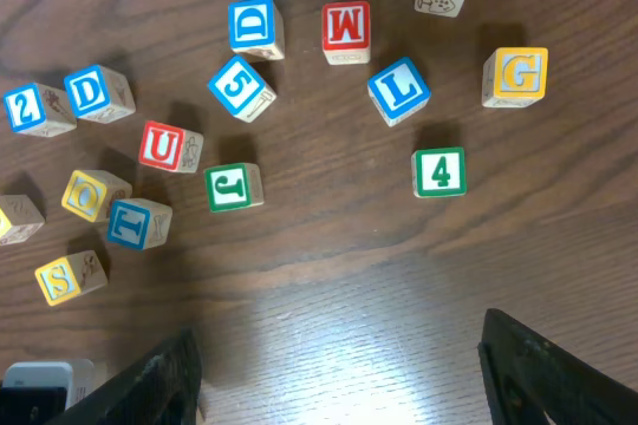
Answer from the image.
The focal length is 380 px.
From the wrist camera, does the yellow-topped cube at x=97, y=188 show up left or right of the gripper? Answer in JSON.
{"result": "left"}
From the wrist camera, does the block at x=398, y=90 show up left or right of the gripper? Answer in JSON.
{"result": "right"}
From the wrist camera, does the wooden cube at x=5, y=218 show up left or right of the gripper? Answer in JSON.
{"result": "left"}
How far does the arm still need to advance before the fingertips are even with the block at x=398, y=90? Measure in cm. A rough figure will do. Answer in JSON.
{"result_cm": 18}
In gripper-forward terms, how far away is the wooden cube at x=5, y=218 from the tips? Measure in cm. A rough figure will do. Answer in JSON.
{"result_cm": 18}
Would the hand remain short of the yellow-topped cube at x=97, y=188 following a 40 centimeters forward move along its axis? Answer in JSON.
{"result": false}
